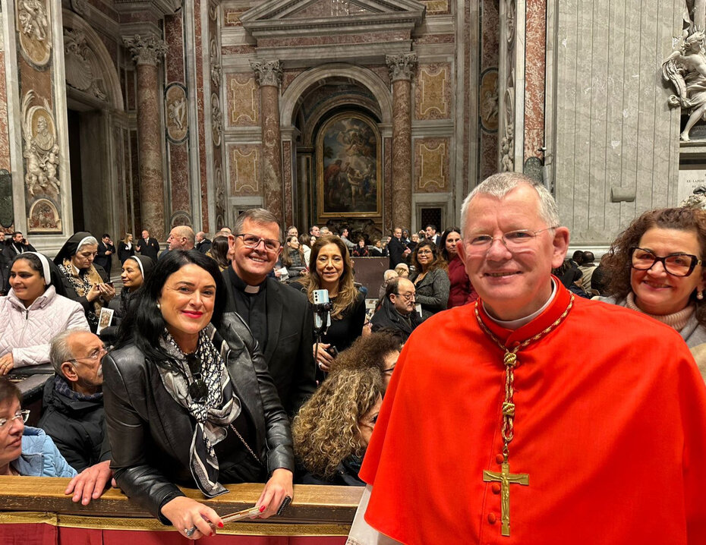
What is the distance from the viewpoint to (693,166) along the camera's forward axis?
25.3 feet

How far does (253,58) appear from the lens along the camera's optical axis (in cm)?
1727

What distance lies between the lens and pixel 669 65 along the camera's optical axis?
7418 millimetres

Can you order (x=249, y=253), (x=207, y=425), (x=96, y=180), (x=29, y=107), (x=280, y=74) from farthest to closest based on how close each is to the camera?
(x=280, y=74) → (x=96, y=180) → (x=29, y=107) → (x=249, y=253) → (x=207, y=425)

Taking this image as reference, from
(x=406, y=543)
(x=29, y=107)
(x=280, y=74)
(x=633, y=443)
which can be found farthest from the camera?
(x=280, y=74)

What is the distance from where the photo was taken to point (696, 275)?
77.3 inches

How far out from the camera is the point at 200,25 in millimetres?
15656

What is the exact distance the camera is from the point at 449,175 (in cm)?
1675

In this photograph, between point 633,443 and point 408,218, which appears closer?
point 633,443

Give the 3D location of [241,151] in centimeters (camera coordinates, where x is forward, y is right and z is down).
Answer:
(1764, -398, -431)

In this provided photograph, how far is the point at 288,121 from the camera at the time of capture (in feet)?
57.6

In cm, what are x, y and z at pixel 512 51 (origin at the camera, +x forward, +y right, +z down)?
(926, 297, -413)

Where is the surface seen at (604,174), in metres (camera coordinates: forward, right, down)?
(7.77, 3.95, -1.54)

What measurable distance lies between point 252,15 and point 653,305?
17.4 m

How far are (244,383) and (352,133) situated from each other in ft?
63.9

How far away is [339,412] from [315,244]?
1.70 meters

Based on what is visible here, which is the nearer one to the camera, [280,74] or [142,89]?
[142,89]

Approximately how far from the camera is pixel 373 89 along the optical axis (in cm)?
1739

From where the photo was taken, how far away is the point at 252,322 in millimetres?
2639

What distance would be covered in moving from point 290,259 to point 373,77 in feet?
38.3

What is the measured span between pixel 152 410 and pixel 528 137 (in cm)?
827

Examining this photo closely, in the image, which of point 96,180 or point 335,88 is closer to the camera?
point 96,180

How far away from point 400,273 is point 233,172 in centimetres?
1293
